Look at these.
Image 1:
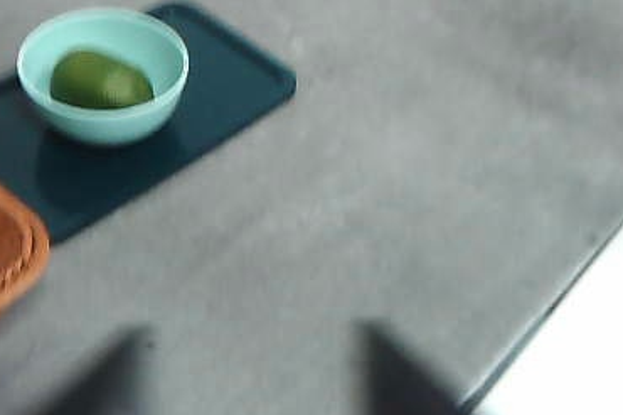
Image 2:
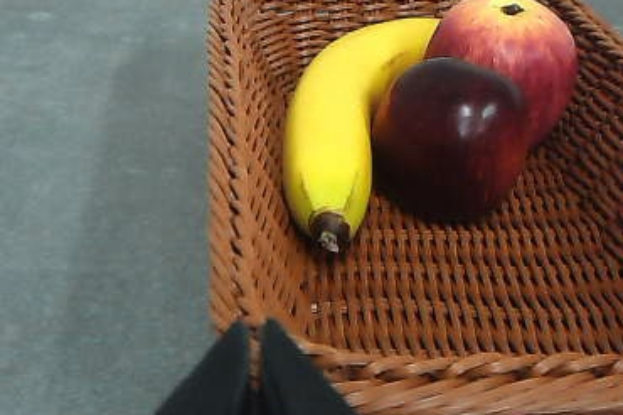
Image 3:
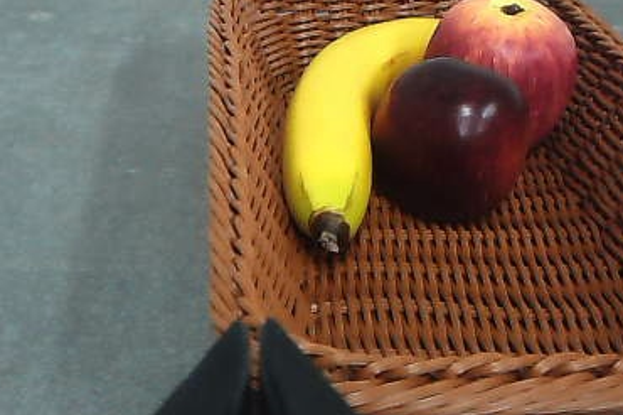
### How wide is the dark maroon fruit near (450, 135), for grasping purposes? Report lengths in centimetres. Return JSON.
{"estimate_cm": 6.1}

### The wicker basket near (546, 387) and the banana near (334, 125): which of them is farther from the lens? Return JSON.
{"estimate": "banana"}

